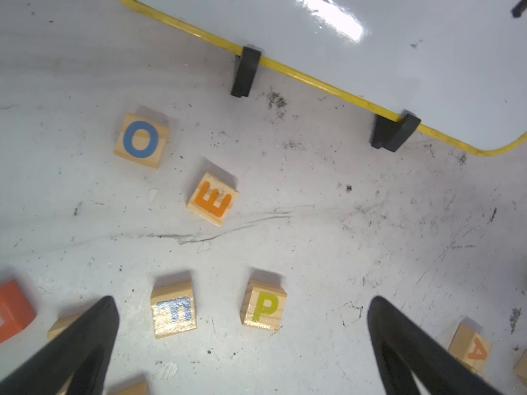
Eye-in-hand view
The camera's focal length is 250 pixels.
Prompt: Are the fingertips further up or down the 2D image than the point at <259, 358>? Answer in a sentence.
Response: In the 2D image, the fingertips appear further up.

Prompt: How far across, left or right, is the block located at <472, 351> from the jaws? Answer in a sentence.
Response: The side offset from the fingertips to the block located at <472, 351> works out to 228 mm to the right.

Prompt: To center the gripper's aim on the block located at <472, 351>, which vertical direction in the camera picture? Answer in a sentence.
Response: Seen from the hand camera, aiming at the block located at <472, 351> calls for a shift down.

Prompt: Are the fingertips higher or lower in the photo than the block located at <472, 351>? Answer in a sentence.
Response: In the photo, the fingertips appear higher than the block located at <472, 351>.

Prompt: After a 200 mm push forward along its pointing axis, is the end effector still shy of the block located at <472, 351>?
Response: No

